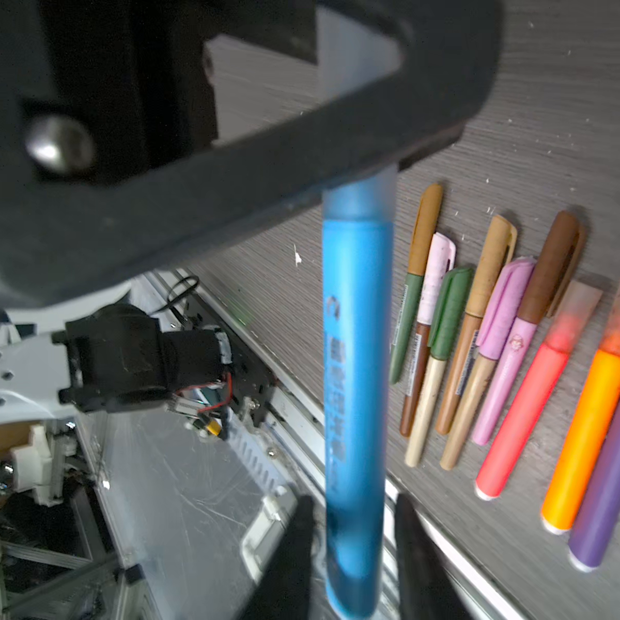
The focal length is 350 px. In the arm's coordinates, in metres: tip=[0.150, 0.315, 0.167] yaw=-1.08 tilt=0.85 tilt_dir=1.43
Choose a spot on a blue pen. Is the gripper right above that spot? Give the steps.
Blue pen: at (354, 349)
Where the gripper would land: (521, 405)
Offset right in the picture ≈ 0.017 m (measured in the arm's xy plane; from this camera angle, the point appears left of the landing spot)
Offset up in the picture ≈ 0.044 m
Picture right, in the arm's axes = (cos(yaw), sin(yaw)) = (cos(-1.08), sin(-1.08)) = (0.471, -0.882)
Picture up, in the arm's axes = (-sin(yaw), cos(yaw)) = (0.882, 0.471)
Move = offset right × picture right + offset up × picture up = 0.017 × (0.471, -0.882) + 0.044 × (0.882, 0.471) = (0.047, 0.006) m
Goal = tip + move = (0.150, 0.315) + (0.047, 0.006) = (0.197, 0.321) m
Length of the move = √(0.047² + 0.006²) = 0.047 m
Lined up (within 0.02 m)? 0.047 ≥ 0.02, so no
